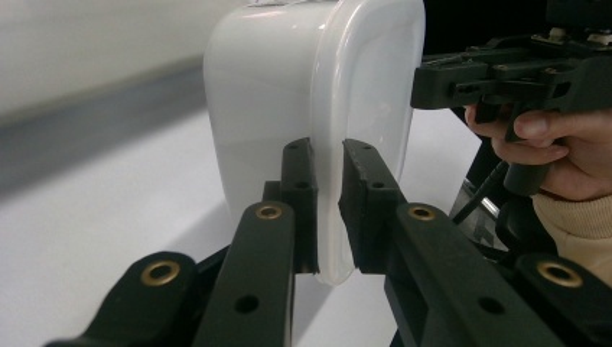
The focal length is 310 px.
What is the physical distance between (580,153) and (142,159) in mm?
313

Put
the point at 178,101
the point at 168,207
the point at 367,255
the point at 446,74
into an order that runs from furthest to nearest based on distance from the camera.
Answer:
the point at 178,101 → the point at 168,207 → the point at 446,74 → the point at 367,255

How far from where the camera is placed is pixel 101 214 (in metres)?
0.20

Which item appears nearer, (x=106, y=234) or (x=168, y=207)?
(x=106, y=234)

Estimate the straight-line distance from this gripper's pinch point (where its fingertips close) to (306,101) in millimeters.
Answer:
27

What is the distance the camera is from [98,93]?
0.23 metres

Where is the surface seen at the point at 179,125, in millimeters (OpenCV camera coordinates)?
(-105, -41, 260)

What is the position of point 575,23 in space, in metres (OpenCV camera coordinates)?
(0.168, -0.094, 0.195)

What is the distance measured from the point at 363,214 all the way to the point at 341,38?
6.4 centimetres

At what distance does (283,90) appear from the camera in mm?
128

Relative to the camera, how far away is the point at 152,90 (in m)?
0.26

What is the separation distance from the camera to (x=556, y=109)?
0.18 meters

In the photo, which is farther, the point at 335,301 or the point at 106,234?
the point at 335,301

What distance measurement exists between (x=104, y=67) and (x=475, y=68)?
258 millimetres

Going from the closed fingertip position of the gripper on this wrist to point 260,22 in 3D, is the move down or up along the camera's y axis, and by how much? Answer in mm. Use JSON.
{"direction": "up", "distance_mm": 62}

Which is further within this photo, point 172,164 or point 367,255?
point 172,164

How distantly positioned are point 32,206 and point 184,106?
0.13 m

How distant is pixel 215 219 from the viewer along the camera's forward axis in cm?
23.4

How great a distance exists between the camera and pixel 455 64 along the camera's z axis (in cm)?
18.5

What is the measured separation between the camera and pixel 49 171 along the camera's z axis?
0.645 ft

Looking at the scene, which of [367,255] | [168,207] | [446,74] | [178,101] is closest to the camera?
[367,255]

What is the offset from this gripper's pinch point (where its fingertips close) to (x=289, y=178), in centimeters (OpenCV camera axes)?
(-0.9, 0.6, -2.1)

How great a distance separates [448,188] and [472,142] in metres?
0.15

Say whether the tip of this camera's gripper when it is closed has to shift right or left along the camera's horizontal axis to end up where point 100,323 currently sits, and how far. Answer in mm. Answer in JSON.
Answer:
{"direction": "left", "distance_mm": 37}

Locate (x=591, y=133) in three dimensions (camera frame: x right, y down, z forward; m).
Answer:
(0.179, -0.025, 0.196)

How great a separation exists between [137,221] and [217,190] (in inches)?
2.39

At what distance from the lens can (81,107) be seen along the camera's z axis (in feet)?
0.74
